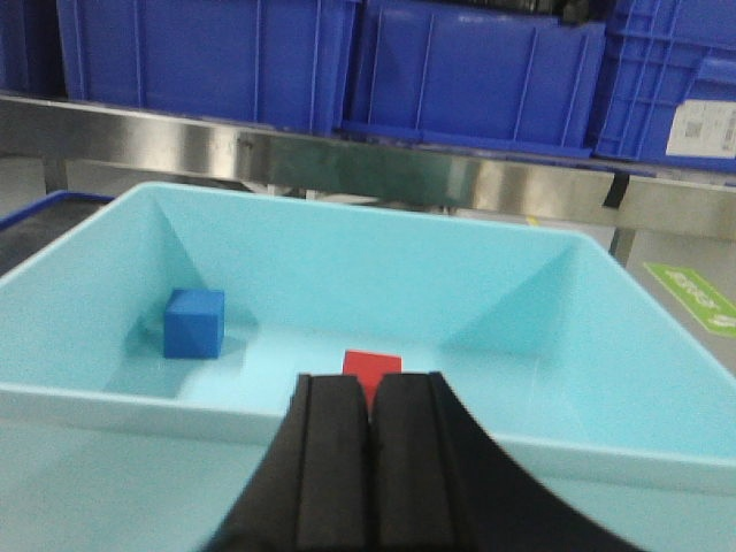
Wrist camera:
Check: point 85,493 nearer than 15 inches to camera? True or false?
True.
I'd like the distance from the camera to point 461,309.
16.6 inches.
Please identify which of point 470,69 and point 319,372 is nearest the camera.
Point 319,372.
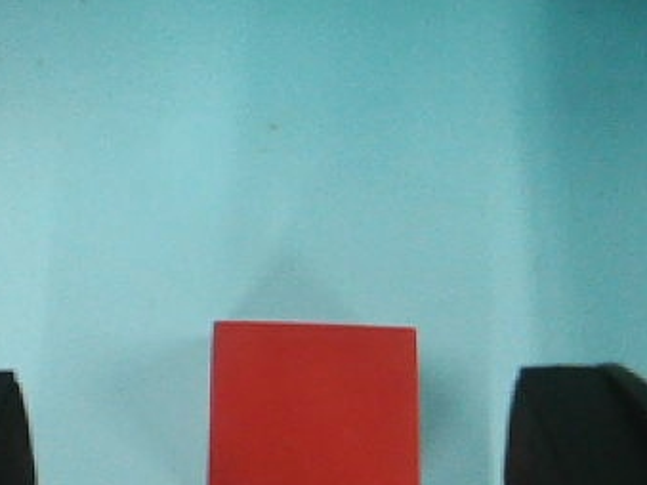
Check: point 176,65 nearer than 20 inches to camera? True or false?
True.
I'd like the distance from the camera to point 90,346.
7.8 inches.
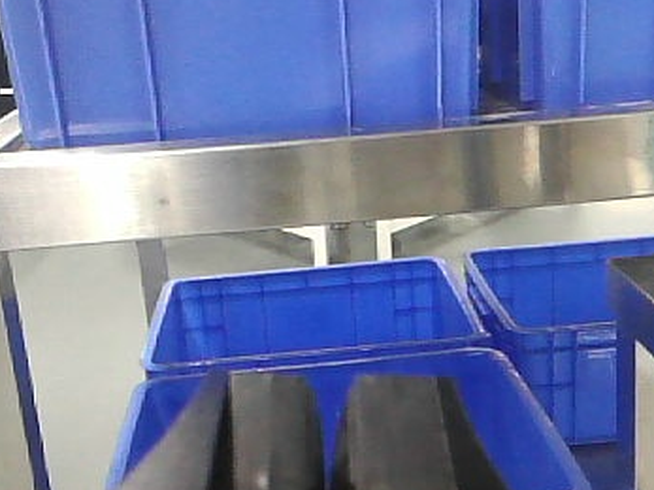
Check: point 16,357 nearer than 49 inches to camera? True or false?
True.
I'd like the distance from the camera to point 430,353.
42.9 inches.
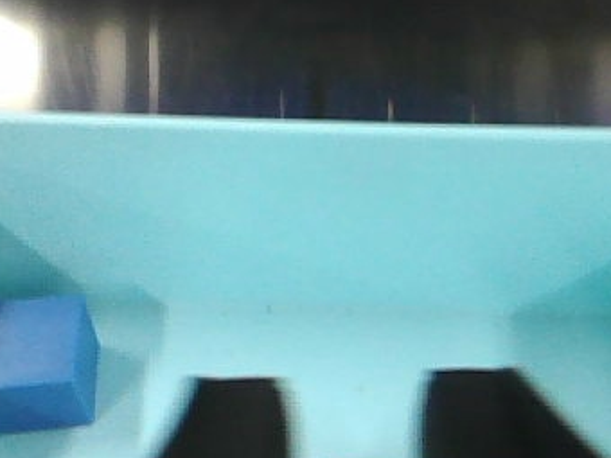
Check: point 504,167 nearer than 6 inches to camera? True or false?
False.
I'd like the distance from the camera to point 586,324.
14.1 inches.
